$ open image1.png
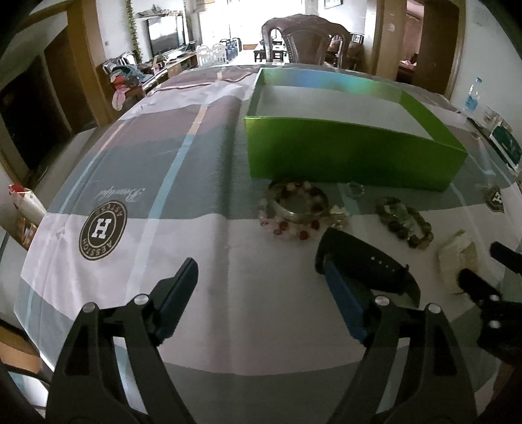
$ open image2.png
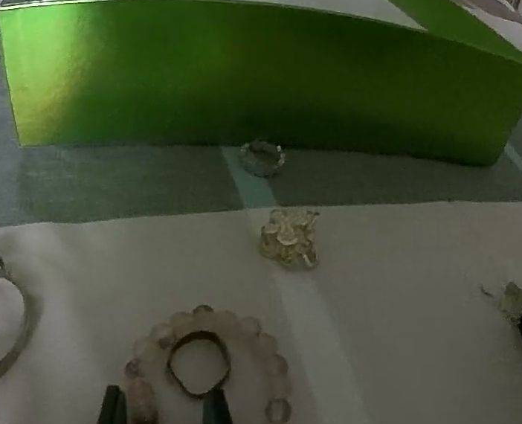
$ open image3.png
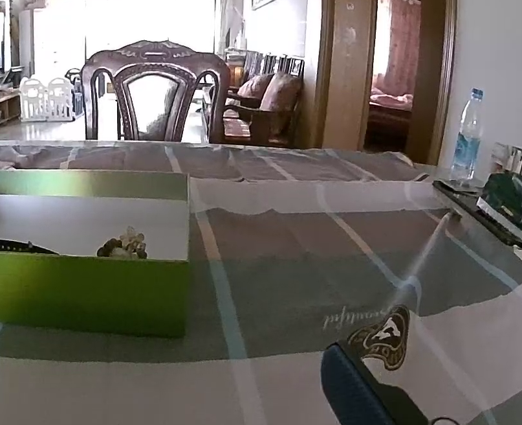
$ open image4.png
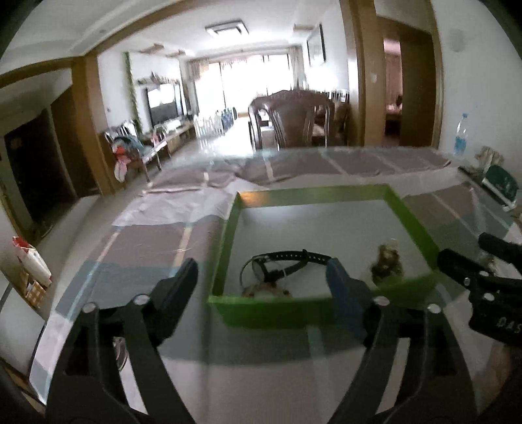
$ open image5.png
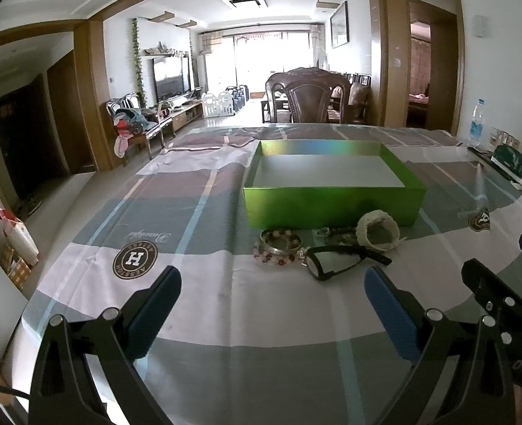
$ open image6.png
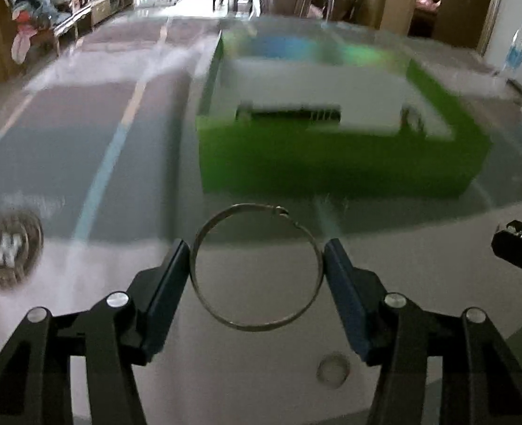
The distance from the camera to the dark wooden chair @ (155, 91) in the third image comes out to 1131 mm.
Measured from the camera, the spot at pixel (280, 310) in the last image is 186 mm away.
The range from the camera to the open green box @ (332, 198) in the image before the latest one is 295 mm.
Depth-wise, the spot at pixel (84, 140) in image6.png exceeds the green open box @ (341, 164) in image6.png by 56 mm.
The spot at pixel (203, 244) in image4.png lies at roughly 336 mm from the camera.
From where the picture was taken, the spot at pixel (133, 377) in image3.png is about 265 mm away.
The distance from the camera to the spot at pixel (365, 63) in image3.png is 2296 mm.
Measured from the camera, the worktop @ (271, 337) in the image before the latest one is 204 mm away.
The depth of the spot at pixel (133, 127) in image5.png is 2520 mm.
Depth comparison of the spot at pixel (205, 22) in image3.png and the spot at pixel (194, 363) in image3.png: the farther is the spot at pixel (205, 22) in image3.png.
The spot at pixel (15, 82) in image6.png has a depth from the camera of 1862 mm.
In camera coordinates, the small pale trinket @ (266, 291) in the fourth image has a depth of 246 mm.
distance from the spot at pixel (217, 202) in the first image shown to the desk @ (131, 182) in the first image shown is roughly 134 mm
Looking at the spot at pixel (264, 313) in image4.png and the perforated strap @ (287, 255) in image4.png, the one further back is the perforated strap @ (287, 255) in image4.png.
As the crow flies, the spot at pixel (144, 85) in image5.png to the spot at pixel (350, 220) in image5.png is 4283 mm.
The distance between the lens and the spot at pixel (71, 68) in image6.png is 388 mm.
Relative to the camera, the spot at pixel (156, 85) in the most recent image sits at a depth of 351 mm.
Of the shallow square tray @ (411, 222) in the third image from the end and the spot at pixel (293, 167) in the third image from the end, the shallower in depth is the shallow square tray @ (411, 222) in the third image from the end.
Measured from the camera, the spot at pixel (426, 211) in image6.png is 250 mm away.
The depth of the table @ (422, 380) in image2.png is 147 mm.
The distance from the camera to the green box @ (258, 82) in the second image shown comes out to 198 mm.
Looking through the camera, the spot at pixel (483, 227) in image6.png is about 240 mm away.
